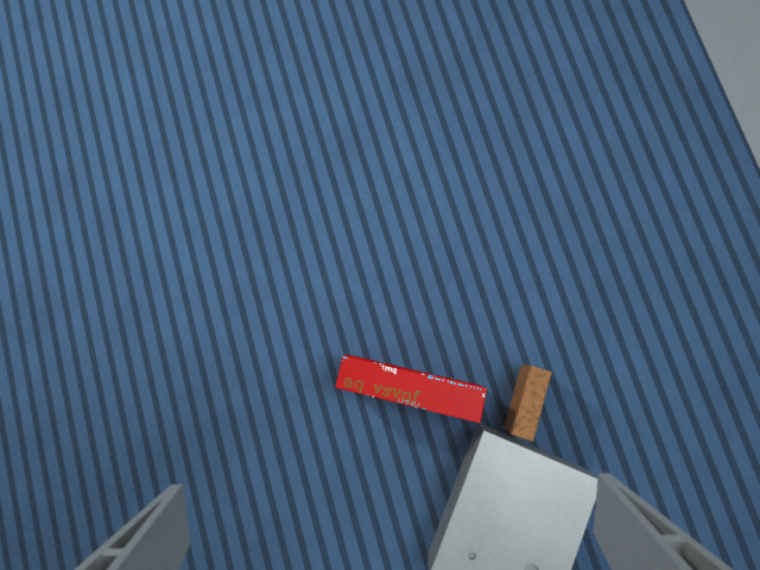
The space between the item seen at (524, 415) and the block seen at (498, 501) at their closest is 0.004 metres.
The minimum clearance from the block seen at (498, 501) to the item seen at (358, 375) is 0.007 metres.
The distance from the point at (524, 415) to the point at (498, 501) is 0.064 metres.
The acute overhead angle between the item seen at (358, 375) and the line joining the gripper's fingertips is 15°.
